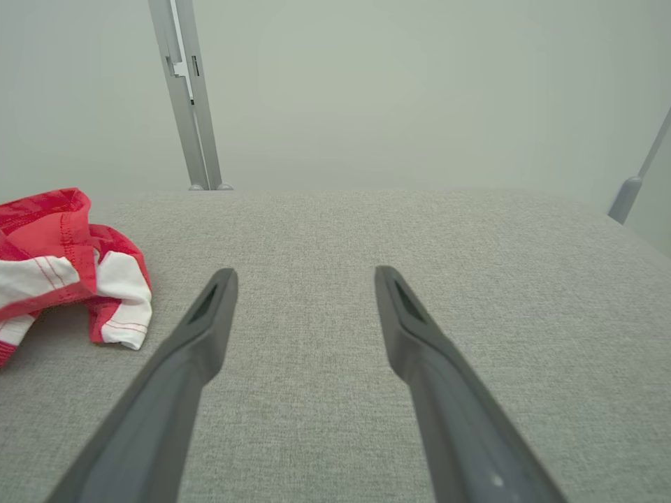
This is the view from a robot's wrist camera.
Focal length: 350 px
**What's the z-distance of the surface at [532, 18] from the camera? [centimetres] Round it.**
65

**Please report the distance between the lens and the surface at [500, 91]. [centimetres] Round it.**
72

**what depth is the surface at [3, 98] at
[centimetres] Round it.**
63

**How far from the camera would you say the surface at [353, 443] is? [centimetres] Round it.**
18

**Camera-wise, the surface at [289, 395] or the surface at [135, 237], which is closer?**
surface at [289, 395]

